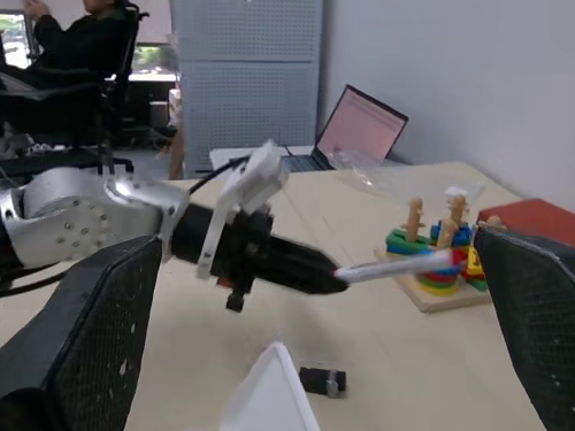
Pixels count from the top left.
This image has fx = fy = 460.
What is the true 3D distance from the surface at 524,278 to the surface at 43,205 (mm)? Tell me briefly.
From the surface at 524,278 to the surface at 43,205 it is 303 millimeters.
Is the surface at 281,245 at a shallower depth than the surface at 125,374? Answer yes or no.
No
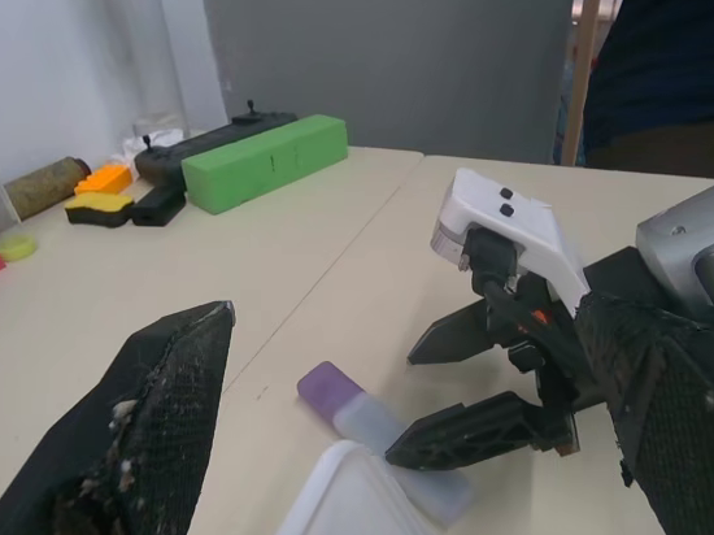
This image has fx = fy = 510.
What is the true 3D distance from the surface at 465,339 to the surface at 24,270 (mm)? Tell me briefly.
From the surface at 465,339 to the surface at 24,270 it is 444 millimeters.
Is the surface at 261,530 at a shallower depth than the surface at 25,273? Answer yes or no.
Yes
